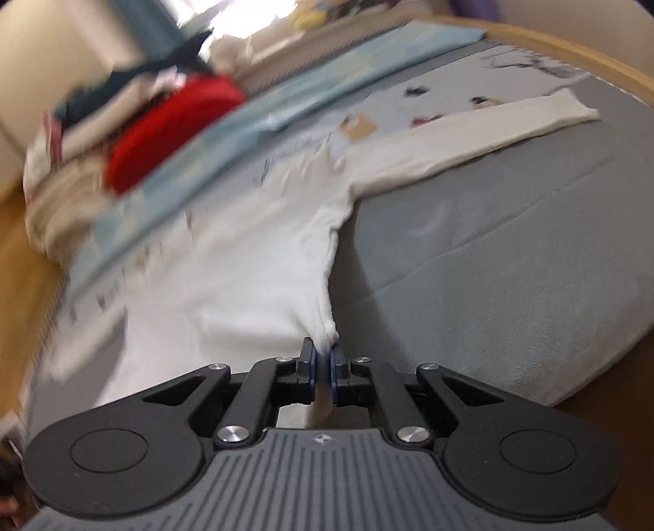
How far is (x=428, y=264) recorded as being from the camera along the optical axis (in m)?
0.308

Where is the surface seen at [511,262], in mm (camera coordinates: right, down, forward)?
(184, -12, 262)

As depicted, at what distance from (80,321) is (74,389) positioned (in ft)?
0.898

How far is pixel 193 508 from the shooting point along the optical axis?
0.115 ft

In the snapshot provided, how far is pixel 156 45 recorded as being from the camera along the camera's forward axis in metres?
1.272

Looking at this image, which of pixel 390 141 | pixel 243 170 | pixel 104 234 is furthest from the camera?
pixel 104 234

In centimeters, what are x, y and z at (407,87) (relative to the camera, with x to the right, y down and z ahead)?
(19.2, -43.3, 59.4)

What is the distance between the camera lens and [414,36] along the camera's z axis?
0.752 metres

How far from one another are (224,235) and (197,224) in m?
0.131

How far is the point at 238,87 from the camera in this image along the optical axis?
1.208 m

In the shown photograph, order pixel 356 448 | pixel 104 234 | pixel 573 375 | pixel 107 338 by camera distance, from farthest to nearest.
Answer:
pixel 104 234
pixel 107 338
pixel 573 375
pixel 356 448

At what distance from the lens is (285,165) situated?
0.571 m

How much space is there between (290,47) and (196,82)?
0.511m

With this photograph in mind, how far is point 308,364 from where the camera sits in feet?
0.336

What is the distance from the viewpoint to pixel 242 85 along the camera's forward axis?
1206mm

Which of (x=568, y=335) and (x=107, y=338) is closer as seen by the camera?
(x=568, y=335)

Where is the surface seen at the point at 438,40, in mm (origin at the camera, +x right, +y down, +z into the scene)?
(342, -700, 666)

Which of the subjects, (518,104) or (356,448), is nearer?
(356,448)

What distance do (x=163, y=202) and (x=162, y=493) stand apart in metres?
0.951

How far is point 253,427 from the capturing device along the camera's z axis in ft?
0.195

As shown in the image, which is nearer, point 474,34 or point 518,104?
point 518,104

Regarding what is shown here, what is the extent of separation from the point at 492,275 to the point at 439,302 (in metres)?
0.060

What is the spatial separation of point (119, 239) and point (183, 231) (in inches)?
18.22
